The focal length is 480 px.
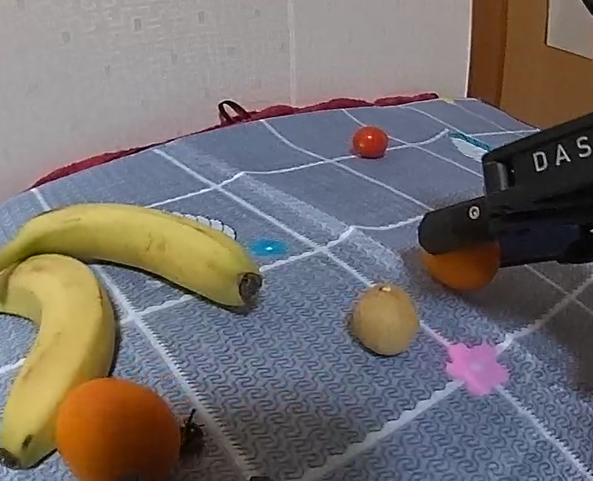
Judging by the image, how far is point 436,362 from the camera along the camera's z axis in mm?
186

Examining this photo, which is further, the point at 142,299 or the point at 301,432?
the point at 142,299

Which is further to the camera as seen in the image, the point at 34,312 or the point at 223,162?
the point at 223,162

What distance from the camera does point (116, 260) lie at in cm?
22.1

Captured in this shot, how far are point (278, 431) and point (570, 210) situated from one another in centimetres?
11.8

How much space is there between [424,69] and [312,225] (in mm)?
465

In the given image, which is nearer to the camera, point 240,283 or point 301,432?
point 301,432

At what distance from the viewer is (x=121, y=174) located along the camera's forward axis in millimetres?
340

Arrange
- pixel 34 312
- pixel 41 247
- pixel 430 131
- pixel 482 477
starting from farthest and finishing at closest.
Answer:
pixel 430 131
pixel 41 247
pixel 34 312
pixel 482 477

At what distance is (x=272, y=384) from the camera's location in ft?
0.552

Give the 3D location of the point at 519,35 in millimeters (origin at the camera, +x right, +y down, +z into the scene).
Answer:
(404, -380, 732)

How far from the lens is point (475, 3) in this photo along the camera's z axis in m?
0.670

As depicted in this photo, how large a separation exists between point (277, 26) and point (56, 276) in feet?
1.232

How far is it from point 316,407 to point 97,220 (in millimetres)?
132

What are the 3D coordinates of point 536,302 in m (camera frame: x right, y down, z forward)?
(0.129, 0.024, 0.232)

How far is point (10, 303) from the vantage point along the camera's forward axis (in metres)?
0.186

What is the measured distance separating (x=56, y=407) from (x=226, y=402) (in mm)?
59

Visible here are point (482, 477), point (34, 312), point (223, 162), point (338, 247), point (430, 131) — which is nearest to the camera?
point (482, 477)

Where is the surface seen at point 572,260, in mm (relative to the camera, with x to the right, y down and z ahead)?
(130, 1, 199)

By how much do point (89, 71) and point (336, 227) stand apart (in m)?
0.245

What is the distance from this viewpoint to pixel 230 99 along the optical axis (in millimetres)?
457

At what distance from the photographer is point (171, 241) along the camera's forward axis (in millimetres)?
198

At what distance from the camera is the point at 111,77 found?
1.216 ft
